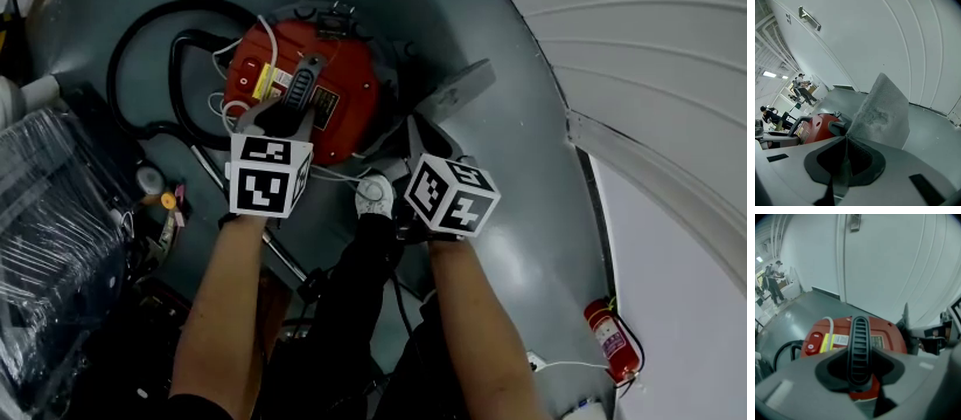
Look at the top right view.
Question: the camera and point <903, 75> less than 30 inches apart?
Answer: yes

Question: is point <906, 95> more distant from the lens than point <838, 75>
Answer: no

Question: Given 10 inches, is point <823, 44> nearer the camera than that?
Answer: no

Question: Between point <891, 79> and point <837, 99>, which is further from where the shot was taken?
Answer: point <837, 99>

Question: Can you tell how far point <850, 76> is from the camera? Round it. Say it as you would aloud.
Answer: twenty-eight inches

Question: Between point <837, 99> and point <838, 75>, how far is it? Round it. Say it as you would aloud.
Answer: sixteen inches

